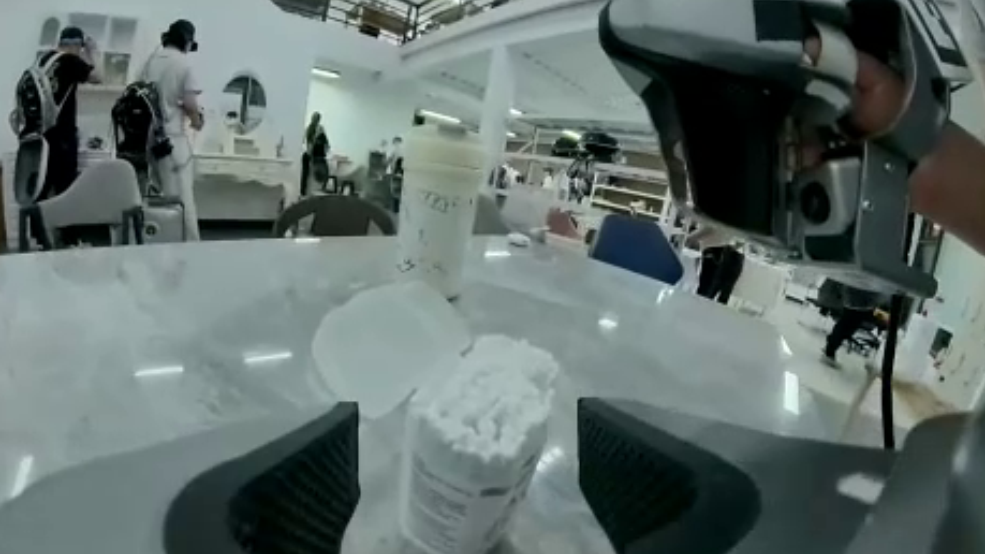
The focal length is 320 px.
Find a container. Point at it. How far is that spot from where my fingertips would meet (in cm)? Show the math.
Where the fingertips would meet: at (490, 394), depth ≈ 11.0 cm
Container: at (445, 162), depth ≈ 30.7 cm
Ahead = object depth - fingertip depth = 30.7 - 11.0 = 19.7 cm
Right of the fingertips ≈ -3.1 cm
Down from the fingertips ≈ -13.4 cm
Total distance = sqrt(ahead^2 + right^2 + down^2) = sqrt(19.7^2 + (-3.1)^2 + (-13.4)^2) = 24.0 cm
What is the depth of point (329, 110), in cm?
518.8
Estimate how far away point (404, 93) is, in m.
5.942
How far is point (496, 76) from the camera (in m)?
3.399
